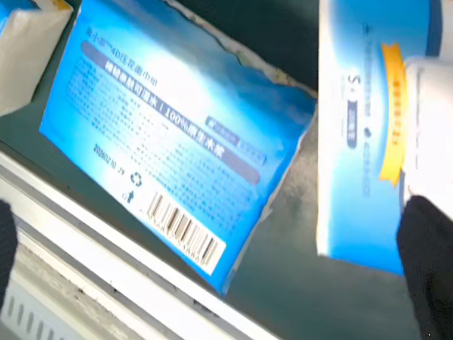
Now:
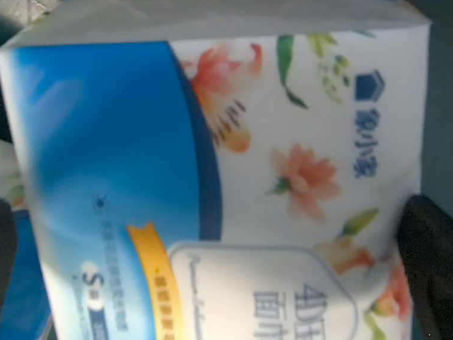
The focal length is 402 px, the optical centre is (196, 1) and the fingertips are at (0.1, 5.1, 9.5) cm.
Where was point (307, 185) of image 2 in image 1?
out of view
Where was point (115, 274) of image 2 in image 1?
[368, 77]
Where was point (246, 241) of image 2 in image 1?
out of view
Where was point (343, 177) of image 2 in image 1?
out of view
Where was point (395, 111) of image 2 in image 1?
out of view
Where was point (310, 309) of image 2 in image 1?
out of view
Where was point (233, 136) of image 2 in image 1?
out of view
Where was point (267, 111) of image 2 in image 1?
out of view
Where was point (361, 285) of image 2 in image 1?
out of view
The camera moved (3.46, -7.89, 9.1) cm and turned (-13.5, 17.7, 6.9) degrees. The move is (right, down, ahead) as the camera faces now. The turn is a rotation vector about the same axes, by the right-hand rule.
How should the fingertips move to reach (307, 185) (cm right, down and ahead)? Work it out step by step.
Same point in image 1: out of view, so can't triangulate
Estimated depth ~ 8.1 cm
Right of the camera ~ 2.3 cm
Down from the camera ~ 3.5 cm
From the fingertips = (right, down, depth) - fingertips = (2.3, 3.5, 8.1) - (0.1, 5.1, 9.5) = (2.2, -1.6, -1.4) cm
Between the fingers? no
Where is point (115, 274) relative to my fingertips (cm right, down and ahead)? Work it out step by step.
Same point in image 1: (368, 77)
Lens distortion: small
With the camera's turn undone = (368, 77) rotated by (13.5, -17.7, -6.9) degrees = (235, -33)
Shift in y = -33 - 274 = -307 px
Pixels from centre = -33 - 1 = -34 px
Depth = (focal length * move down - pixels from centre * move ahead) / shift = (402 * (-7.89) - (-34) * 9.1) / (-307) = (-3171.78 - (-309.4)) / (-307) = -2862.38 / (-307) = 9.3 cm
Right of the camera ~ -1.9 cm
Down from the camera ~ 5.9 cm
From the fingertips = (right, down, depth) - fingertips = (-1.9, 5.9, 9.3) - (0.1, 5.1, 9.5) = (-2.0, 0.8, -0.2) cm
Between the fingers? yes
